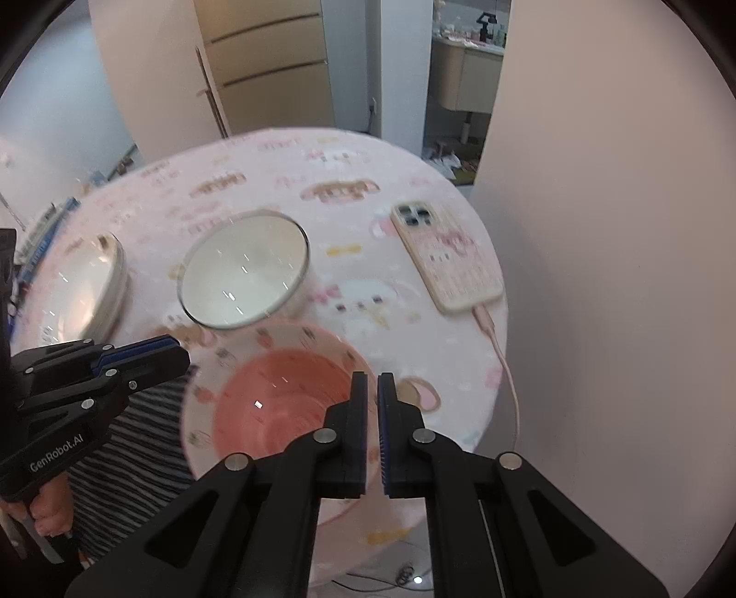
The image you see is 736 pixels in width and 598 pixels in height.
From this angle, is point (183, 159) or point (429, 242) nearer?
point (429, 242)

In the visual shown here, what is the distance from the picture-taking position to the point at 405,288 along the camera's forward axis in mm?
266

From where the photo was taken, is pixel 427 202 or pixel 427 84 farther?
pixel 427 84

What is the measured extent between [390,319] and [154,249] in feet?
1.124

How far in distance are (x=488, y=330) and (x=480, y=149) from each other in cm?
201.6

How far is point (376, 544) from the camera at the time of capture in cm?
15.5

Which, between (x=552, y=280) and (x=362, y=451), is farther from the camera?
(x=552, y=280)

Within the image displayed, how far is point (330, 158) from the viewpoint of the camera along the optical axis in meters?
0.392

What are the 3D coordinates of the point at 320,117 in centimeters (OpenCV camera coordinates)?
(-22.2, -91.8, 113.6)

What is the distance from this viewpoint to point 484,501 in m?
0.063

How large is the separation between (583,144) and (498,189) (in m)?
0.227

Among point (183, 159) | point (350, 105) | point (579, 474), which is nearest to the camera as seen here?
point (579, 474)

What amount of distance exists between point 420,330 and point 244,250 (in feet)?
0.592

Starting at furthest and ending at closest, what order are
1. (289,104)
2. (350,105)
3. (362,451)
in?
1. (350,105)
2. (289,104)
3. (362,451)

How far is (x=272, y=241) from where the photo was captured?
244mm

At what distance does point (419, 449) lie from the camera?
0.242 feet

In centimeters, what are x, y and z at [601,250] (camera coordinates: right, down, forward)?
(27.4, -6.6, 24.0)

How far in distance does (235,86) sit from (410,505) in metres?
1.482

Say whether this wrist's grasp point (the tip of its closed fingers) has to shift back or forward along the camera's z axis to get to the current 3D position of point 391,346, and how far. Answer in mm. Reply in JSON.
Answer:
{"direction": "forward", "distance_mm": 108}

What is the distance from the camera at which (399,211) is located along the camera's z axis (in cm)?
30.2

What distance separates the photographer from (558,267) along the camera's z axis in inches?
13.00

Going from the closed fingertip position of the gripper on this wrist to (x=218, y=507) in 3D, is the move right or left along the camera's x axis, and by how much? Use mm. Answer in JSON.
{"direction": "left", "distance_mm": 37}

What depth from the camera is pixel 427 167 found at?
0.372 meters

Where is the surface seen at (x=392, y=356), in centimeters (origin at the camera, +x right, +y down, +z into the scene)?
(2.1, 4.1, 23.3)

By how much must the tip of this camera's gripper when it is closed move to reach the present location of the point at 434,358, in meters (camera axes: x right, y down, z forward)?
(0.055, 0.007, 0.101)

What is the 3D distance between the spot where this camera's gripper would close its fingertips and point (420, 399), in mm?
101

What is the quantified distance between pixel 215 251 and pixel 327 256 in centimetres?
11.5
